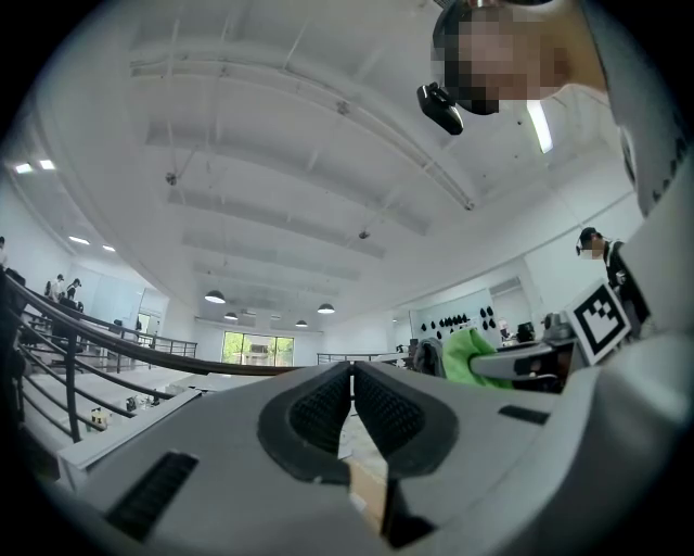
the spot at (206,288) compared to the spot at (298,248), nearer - the spot at (298,248)
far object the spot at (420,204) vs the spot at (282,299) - the spot at (282,299)
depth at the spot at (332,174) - 241 cm
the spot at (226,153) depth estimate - 176 cm
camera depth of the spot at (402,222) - 323 cm
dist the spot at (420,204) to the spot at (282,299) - 549 cm
